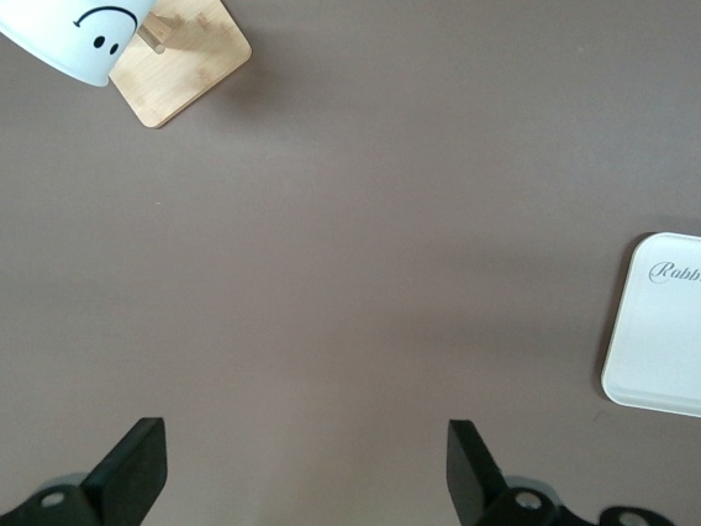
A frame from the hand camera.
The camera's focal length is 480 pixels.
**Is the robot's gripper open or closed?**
open

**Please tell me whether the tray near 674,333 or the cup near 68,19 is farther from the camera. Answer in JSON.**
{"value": "tray"}

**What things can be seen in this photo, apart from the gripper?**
a cup, a wooden stand, a white rectangular object

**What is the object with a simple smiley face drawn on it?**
a white cup

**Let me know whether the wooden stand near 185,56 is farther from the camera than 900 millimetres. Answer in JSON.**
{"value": false}

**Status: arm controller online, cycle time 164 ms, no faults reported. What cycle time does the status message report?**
164 ms

